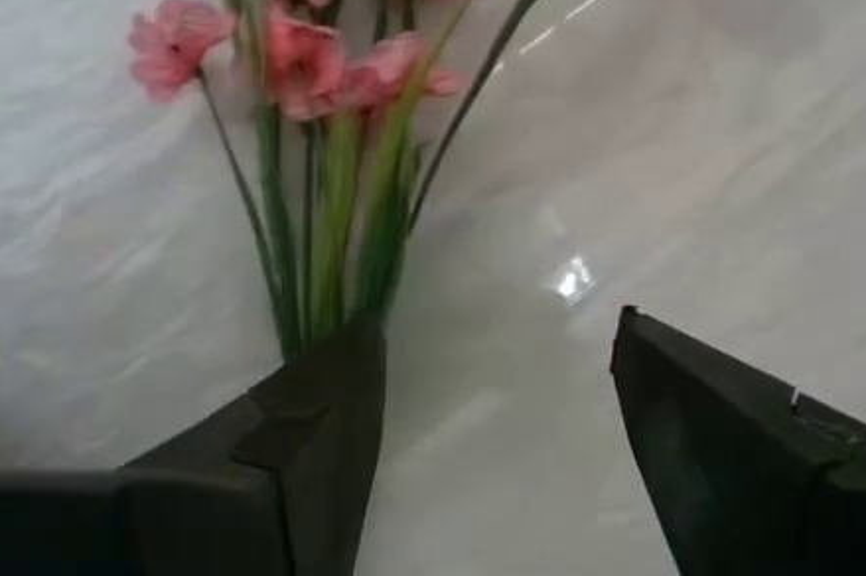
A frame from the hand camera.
(1) Do I correct left or right to get aligned with the pink blossom spray located at (304,85)?
Solution: Left
(2) What vertical offset, in the gripper frame, lies between the pink blossom spray located at (304,85) and the gripper's approach axis? No need to be exact.
Solution: 1in up
(3) Distance from the jaw tips to the pink blossom spray located at (304,85) along the approach axis? No need to be exact.
Solution: Approximately 4in
